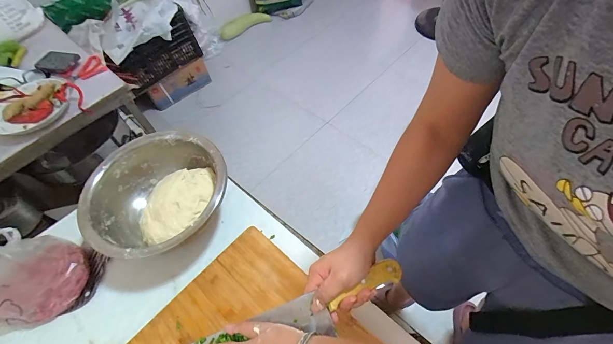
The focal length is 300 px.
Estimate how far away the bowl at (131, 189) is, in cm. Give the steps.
Edge pixels: (80, 194), (224, 194)
Real size ≈ 29.8 cm
Size in the image = 224 - 80 = 144 px
Distance from the camera = focal length * real size / size in the image = 300 * 29.8 / 144 = 62.1 cm
